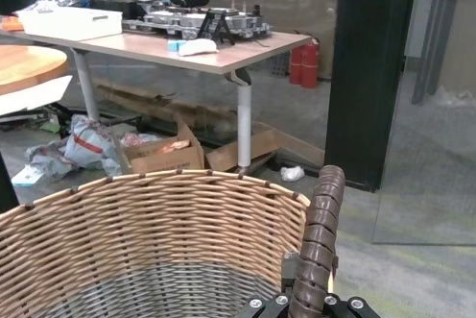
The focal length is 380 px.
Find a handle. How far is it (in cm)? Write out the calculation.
Pixel: (317, 256)
Edge pixels: (301, 247), (335, 254)
Size in pixels = sqrt((335 - 301)**2 + (254 - 247)**2) = 35 px
Physical size ~ 1.3 cm
Distance = focal length * physical size / size in pixels = 380 * 1.3 / 35 = 14.1 cm
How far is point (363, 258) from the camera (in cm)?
147.7
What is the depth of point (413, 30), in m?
1.165
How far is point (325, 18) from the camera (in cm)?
171.4
